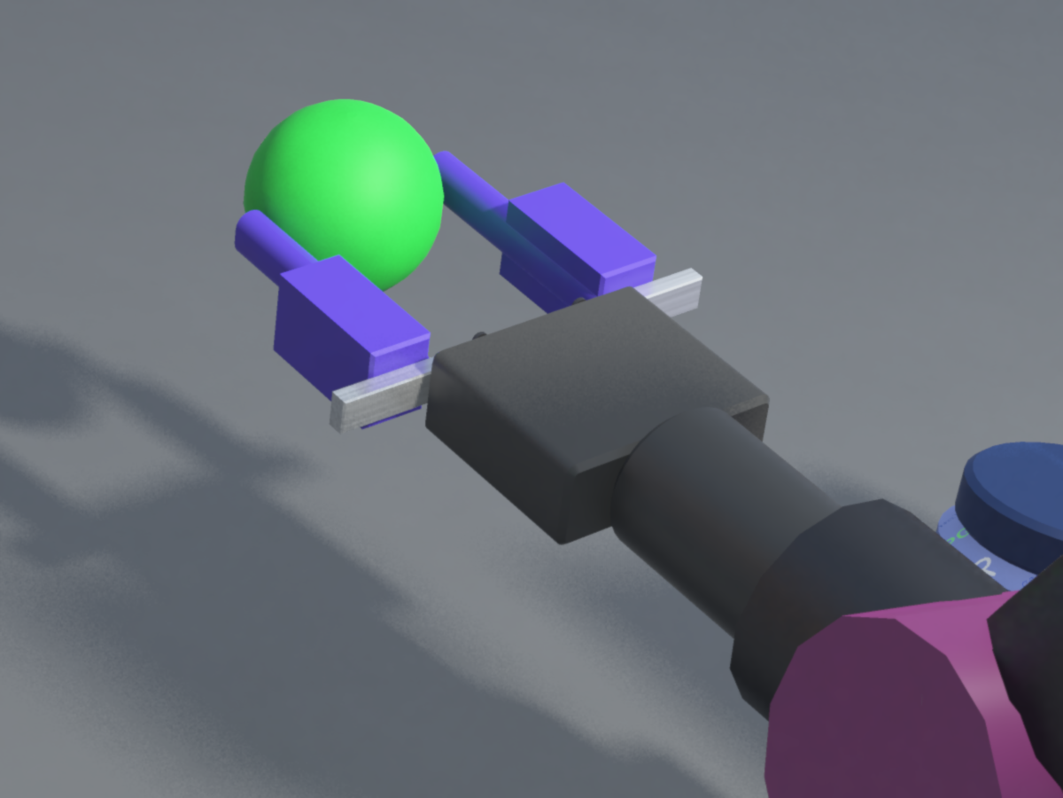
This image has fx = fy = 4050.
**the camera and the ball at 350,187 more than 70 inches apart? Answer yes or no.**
No

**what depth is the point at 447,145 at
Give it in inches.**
63.1

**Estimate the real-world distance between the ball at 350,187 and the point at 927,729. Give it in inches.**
10.6

